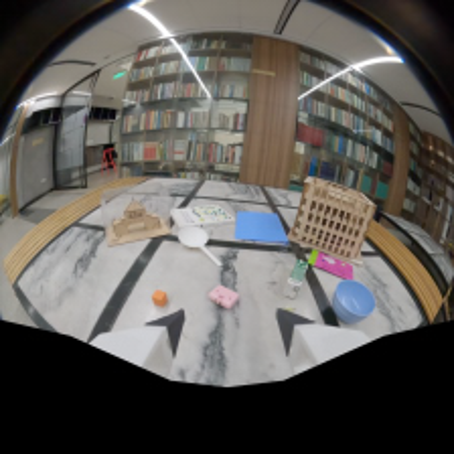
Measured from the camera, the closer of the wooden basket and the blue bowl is the blue bowl.
